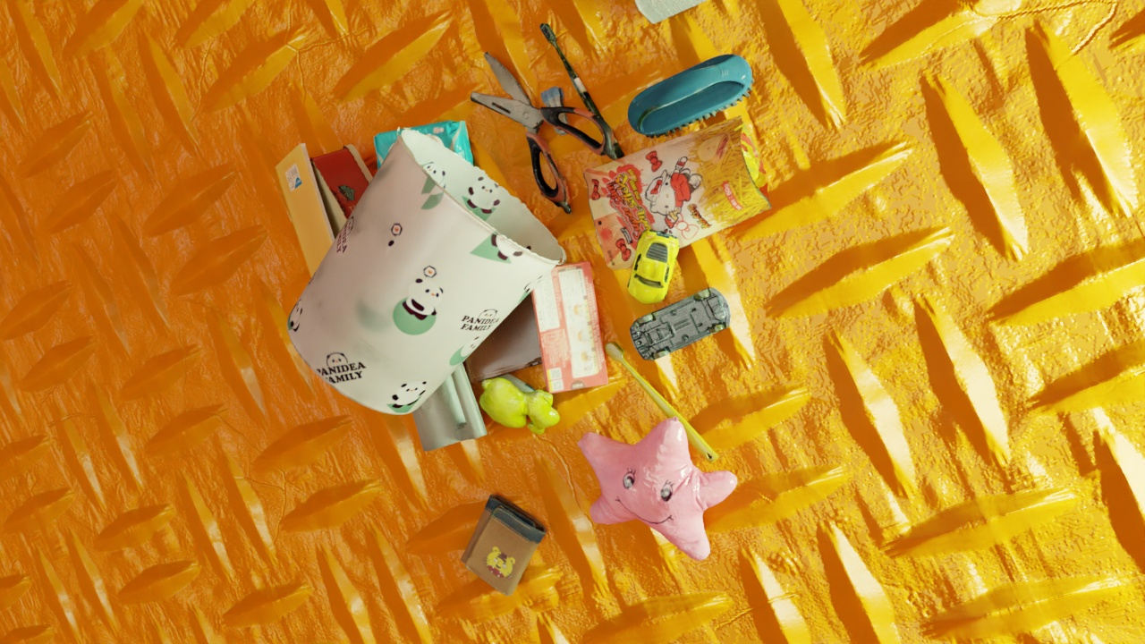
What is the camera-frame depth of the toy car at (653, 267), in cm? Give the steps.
Edge pixels: (662, 232), (645, 304)
Actual size across the view ~ 8.5 cm
Size in pixels = sqrt((662 - 645)**2 + (304 - 232)**2) = 74 px
Focal length ~ 820 px
Depth = focal length * actual size / size in pixels = 820 * 8.5 / 74 = 94.2 cm
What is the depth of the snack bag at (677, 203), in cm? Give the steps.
Edge pixels: (593, 223), (760, 165)
Actual size across the view ~ 20.0 cm
Size in pixels = sqrt((760 - 593)**2 + (223 - 165)**2) = 177 px
Depth = focal length * actual size / size in pixels = 820 * 20.0 / 177 = 92.7 cm
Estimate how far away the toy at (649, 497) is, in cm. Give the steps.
Edge pixels: (598, 483), (737, 483)
Actual size across the view ~ 16.5 cm
Size in pixels = 737 - 598 = 139 px
Depth = focal length * actual size / size in pixels = 820 * 16.5 / 139 = 97.3 cm
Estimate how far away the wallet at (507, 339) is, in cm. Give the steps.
Edge pixels: (535, 313), (470, 380)
Actual size across the view ~ 11.8 cm
Size in pixels = sqrt((535 - 470)**2 + (380 - 313)**2) = 93 px
Depth = focal length * actual size / size in pixels = 820 * 11.8 / 93 = 104.0 cm
